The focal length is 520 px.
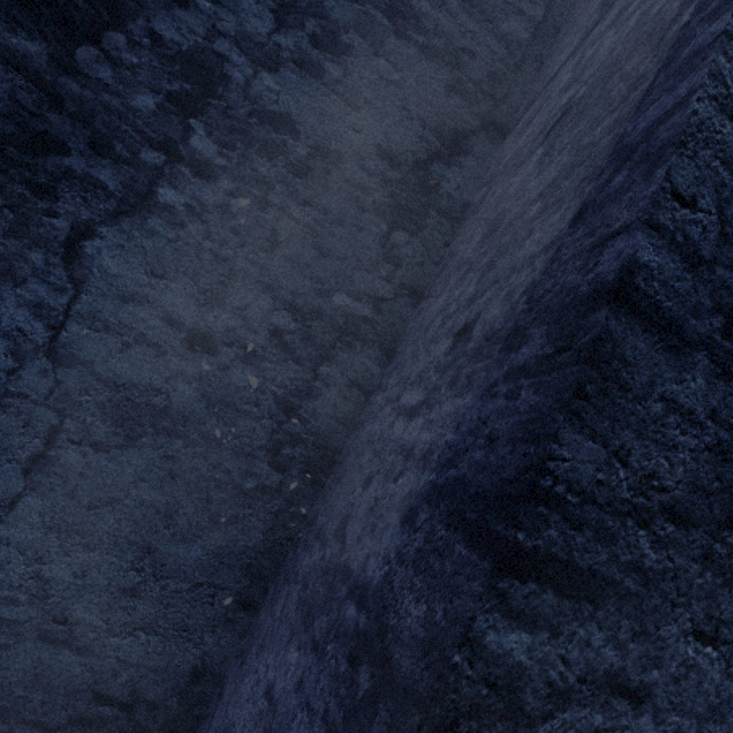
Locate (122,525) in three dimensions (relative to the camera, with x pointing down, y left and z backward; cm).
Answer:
(92, 138, -309)

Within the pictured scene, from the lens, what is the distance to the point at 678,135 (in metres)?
1.21

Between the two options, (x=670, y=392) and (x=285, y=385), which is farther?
(x=285, y=385)

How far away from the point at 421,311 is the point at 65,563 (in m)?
2.52

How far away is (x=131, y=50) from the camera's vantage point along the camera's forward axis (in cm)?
357

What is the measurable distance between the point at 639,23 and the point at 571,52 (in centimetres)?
132

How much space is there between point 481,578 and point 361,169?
3.35 metres

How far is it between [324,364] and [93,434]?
1.39 metres

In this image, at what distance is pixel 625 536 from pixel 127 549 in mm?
2894

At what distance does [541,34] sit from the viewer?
4.33 m

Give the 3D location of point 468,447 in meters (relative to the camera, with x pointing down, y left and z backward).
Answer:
(0.23, -0.29, -1.40)

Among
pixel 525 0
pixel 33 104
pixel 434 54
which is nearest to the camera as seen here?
pixel 33 104

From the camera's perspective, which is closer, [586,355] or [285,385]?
[586,355]

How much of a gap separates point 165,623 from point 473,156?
378 cm

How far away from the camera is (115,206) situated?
3.40 metres

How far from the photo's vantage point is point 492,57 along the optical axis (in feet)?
13.7

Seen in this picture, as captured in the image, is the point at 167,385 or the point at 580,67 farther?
the point at 167,385

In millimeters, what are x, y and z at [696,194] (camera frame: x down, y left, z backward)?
(-407, -788, -1178)

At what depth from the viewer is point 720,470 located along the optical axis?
3.53 feet

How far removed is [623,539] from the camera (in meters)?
1.00

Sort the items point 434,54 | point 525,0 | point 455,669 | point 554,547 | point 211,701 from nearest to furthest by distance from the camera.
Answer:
1. point 455,669
2. point 554,547
3. point 211,701
4. point 434,54
5. point 525,0

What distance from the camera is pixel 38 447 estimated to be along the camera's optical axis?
3094 millimetres

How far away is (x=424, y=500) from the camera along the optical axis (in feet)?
4.92
